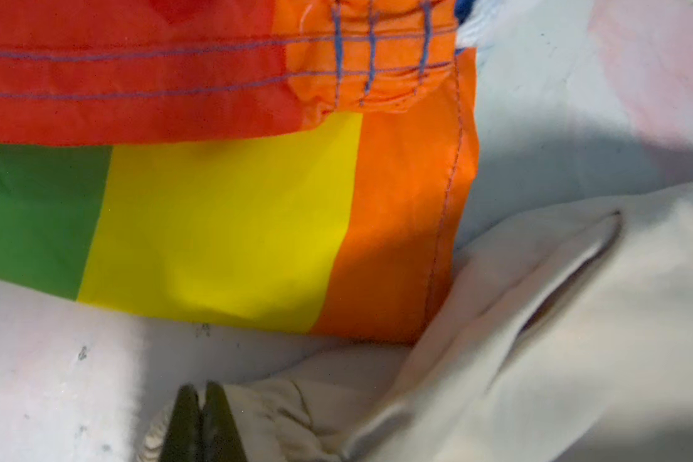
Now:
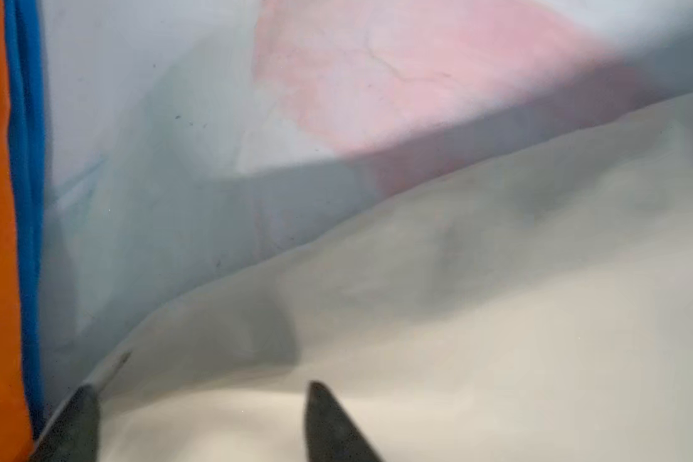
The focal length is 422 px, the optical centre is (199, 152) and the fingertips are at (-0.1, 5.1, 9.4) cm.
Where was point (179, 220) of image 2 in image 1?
[529, 105]
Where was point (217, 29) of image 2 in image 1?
out of view
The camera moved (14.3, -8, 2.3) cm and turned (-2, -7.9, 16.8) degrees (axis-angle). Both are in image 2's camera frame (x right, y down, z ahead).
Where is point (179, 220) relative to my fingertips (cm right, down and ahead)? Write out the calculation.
Same point in image 1: (529, 105)
Lens distortion: small
Without the rotation = (529, 105) rotated by (2, 7.9, -16.8) degrees = (602, -33)
Parallax in x = 602 - 179 = 423 px
Pixels from centre = 602 - 199 = 403 px
Depth = (focal length * move right - pixels from centre * move ahead) / parallax = (422 * 14.3 - 403 * 2.3) / 423 = (6034.6 - 926.9) / 423 = 5107.7 / 423 = 12.1 cm
Right of the camera ≈ -0.6 cm
Down from the camera ≈ 1.8 cm
Offset = (right, down, depth) - fingertips = (-0.6, 1.8, 12.1) - (-0.1, 5.1, 9.4) = (-0.5, -3.3, 2.7) cm
Would the fingertips close on that exact spot? no
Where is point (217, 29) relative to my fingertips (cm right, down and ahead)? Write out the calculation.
Same point in image 1: out of view, so can't triangulate
Depth by eye ≈ 12.3 cm
Right of the camera ≈ 0.5 cm
Down from the camera ≈ -3.3 cm
Offset = (right, down, depth) - fingertips = (0.5, -3.3, 12.3) - (-0.1, 5.1, 9.4) = (0.6, -8.4, 2.9) cm
Would the fingertips close on that exact spot? no
